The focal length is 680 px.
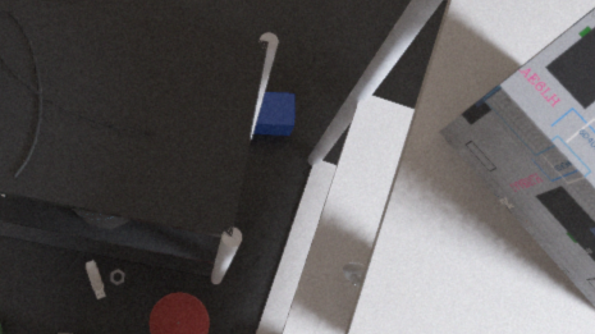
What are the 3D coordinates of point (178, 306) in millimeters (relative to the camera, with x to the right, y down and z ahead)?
(-155, 181, 866)

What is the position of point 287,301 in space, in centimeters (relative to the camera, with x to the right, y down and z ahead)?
(-1.6, 18.7, 94.8)

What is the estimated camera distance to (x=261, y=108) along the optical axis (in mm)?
959

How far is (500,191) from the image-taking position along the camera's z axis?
399 mm

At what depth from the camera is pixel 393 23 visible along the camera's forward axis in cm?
107.7

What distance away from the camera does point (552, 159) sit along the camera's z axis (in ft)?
1.116

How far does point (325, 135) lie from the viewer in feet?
2.860

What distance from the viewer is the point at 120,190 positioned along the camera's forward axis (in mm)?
490

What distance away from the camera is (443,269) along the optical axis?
394 mm

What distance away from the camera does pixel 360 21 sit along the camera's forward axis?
1.070 m

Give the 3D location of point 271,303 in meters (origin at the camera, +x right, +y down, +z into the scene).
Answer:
(-0.037, 0.190, 0.944)

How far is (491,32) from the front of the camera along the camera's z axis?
43.2 centimetres
